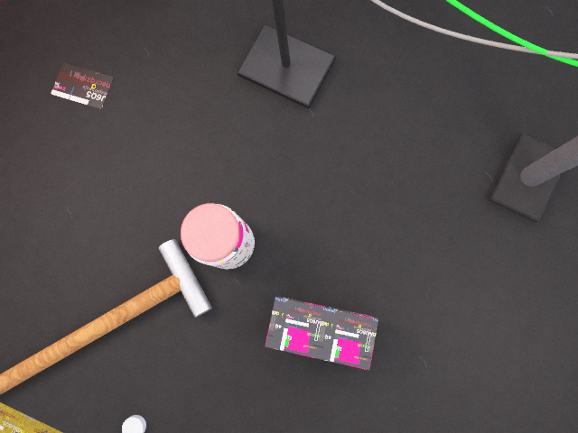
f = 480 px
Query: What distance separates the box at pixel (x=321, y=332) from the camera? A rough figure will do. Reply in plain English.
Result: 58 centimetres, roughly.
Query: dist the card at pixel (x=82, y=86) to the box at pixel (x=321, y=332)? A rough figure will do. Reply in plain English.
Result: About 52 centimetres apart.
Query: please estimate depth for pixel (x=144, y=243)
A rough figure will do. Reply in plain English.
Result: About 69 centimetres from the camera.
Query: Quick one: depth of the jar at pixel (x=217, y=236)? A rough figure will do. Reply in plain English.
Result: About 55 centimetres from the camera.
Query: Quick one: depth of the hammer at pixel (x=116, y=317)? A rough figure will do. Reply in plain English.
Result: 65 centimetres or so.
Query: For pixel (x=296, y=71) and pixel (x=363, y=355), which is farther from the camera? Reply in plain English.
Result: That would be pixel (x=296, y=71).
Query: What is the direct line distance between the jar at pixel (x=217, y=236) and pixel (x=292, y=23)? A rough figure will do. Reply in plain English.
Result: I'd say 38 centimetres.
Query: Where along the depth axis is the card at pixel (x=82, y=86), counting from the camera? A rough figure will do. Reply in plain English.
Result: The depth is 73 centimetres.
